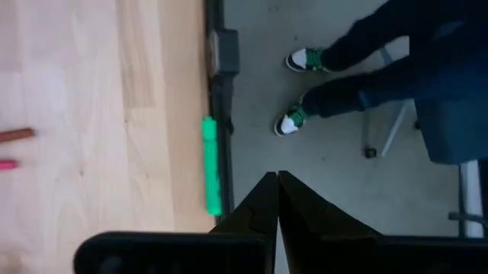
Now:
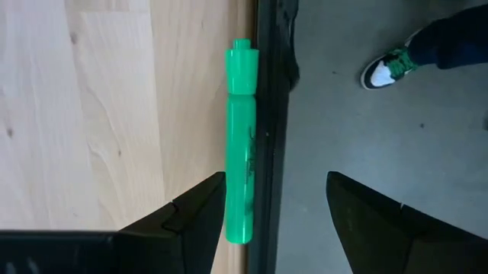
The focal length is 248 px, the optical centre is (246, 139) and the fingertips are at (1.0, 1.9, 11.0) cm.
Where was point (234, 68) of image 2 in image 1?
[206, 127]
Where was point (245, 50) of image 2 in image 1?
[210, 121]
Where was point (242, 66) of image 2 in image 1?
[210, 127]
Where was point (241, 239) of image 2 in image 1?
[216, 210]
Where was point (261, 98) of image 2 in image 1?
[218, 141]
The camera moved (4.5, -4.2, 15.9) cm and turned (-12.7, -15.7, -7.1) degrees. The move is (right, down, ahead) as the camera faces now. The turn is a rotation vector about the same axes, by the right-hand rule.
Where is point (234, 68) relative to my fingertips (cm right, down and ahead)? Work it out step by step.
Match in image 1: (206, 127)
Lens distortion: small
Corrected for the turn = (206, 127) rotated by (12.7, 15.7, 7.1) degrees = (280, 70)
Disparity in x = 280 - 234 = 46 px
Pixels from centre = 280 - 246 = 34 px
Depth = (focal length × move right - pixels from centre × move ahead) / disparity = (248 × 4.5 - 34 × 15.9) / 46 = (1116 - 540.6) / 46 = 575.4 / 46 = 12.5 cm
Right of the camera = (x - centre x) × depth / focal length = (234 - 246) × 12.5 / 248 = -0.6 cm
Down from the camera = (y - centre y) × depth / focal length = (68 - 139) × 12.5 / 248 = -3.6 cm
From the fingertips = (right, down, depth) - fingertips = (-0.6, -3.6, 12.5) - (1.0, 1.9, 11.0) = (-1.6, -5.5, 1.5) cm
Is that point where the fingertips would close? no
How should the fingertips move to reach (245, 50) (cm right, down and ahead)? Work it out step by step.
Match in image 1: (210, 121)
Lens distortion: small
Corrected for the turn = (210, 121) rotated by (12.7, 15.7, 7.1) degrees = (285, 63)
Disparity in x = 285 - 245 = 40 px
Pixels from centre = 285 - 246 = 39 px
Depth = (focal length × move right - pixels from centre × move ahead) / disparity = (248 × 4.5 - 39 × 15.9) / 40 = (1116 - 620.1) / 40 = 495.9 / 40 = 12.4 cm
Right of the camera = (x - centre x) × depth / focal length = (245 - 246) × 12.4 / 248 = -0.1 cm
Down from the camera = (y - centre y) × depth / focal length = (50 - 139) × 12.4 / 248 = -4.5 cm
From the fingertips = (right, down, depth) - fingertips = (-0.1, -4.5, 12.4) - (1.0, 1.9, 11.0) = (-1.1, -6.4, 1.4) cm
Is that point where the fingertips would close? no
